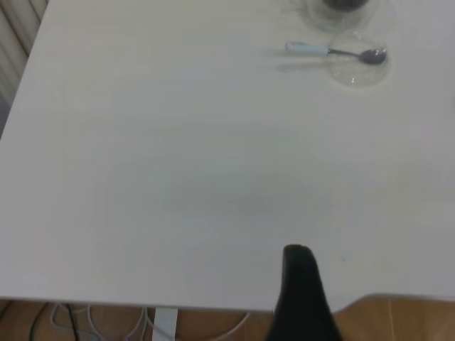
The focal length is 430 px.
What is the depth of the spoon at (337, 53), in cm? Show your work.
Actual size ≈ 13.3 cm
Edge pixels: (286, 49), (386, 57)
Size in the image = √((386 - 286)² + (57 - 49)²) = 100 px
Distance = focal length × actual size / size in the image = 430 × 13.3 / 100 = 57.2 cm
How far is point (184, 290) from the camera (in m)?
0.460
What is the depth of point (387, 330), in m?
1.294
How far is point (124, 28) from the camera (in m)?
0.616
